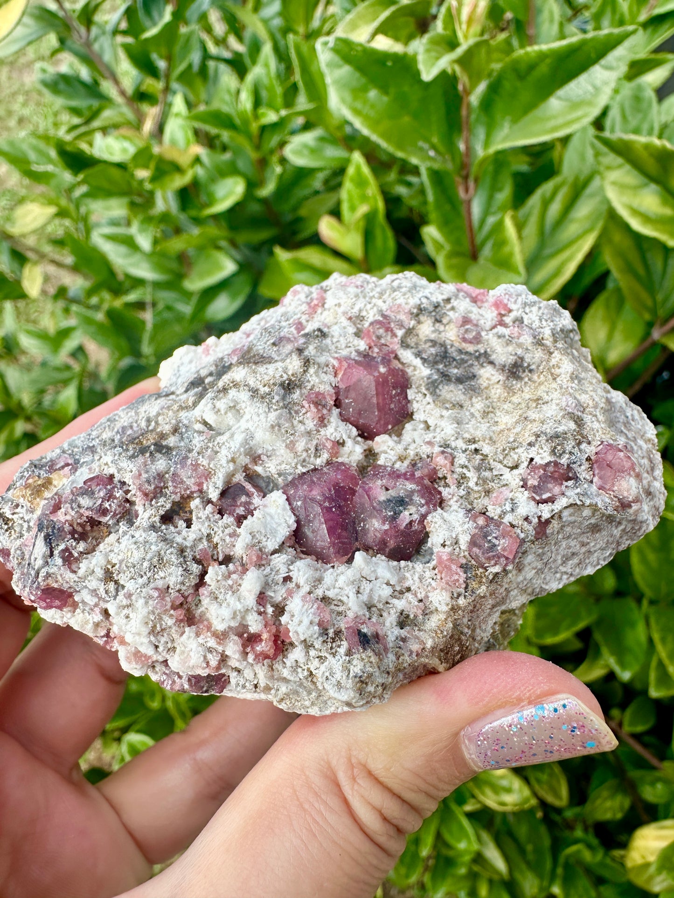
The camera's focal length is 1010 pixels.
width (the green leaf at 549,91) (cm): 3
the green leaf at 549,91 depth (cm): 30
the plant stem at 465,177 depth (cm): 32
